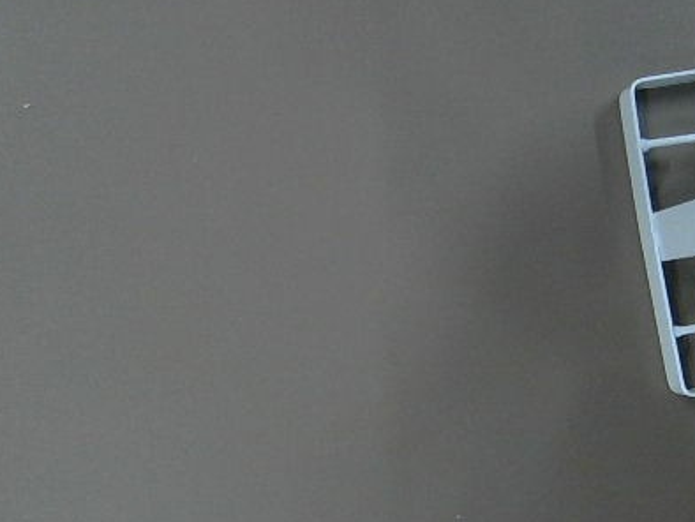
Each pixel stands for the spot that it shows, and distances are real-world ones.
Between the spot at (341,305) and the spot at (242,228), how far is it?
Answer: 55 mm
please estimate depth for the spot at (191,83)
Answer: 362 mm
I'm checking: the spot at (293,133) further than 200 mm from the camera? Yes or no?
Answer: yes
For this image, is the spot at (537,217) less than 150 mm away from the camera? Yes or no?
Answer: no
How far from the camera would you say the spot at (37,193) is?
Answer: 357 mm
